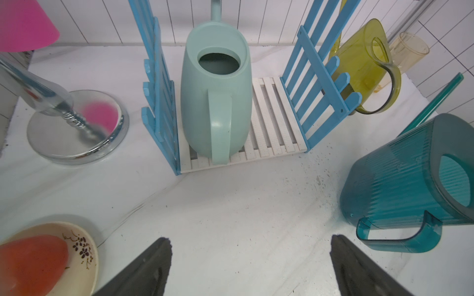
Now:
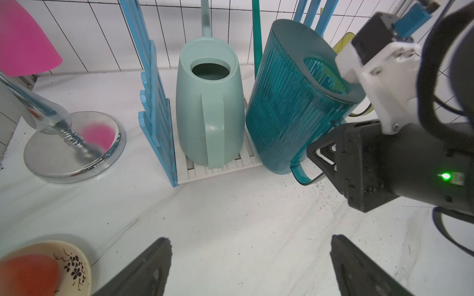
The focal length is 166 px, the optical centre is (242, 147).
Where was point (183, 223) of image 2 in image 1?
[185, 212]
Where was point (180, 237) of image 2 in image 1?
[182, 227]
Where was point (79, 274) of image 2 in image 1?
[87, 254]
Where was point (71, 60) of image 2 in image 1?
[69, 29]
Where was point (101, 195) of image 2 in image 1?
[105, 179]
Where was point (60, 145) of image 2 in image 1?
[62, 126]
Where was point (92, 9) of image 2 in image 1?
out of view
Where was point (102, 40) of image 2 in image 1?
[102, 9]
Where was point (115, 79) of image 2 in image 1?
[117, 54]
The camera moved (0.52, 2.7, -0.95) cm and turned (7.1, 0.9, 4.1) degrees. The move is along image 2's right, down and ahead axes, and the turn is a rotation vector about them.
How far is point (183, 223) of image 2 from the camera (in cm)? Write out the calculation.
In image 1: (185, 212)
Lens distortion: small
Corrected for the turn = (185, 212) rotated by (-7.1, -0.9, -4.1) degrees = (184, 242)
Shift in y = 242 − 223 = 19 px
Pixels from centre = 242 − 147 = 95 px
Depth = (focal length × move down − pixels from centre × move ahead) / shift = (166 × 2.7 − 95 × (-0.95)) / 19 = (448.2 − (-90.25)) / 19 = 538.45 / 19 = 28.3 cm
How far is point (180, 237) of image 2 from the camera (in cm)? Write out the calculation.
In image 1: (182, 227)
Lens distortion: small, but non-square pixels can throw off triangulation
Depth by eye ≈ 27.2 cm
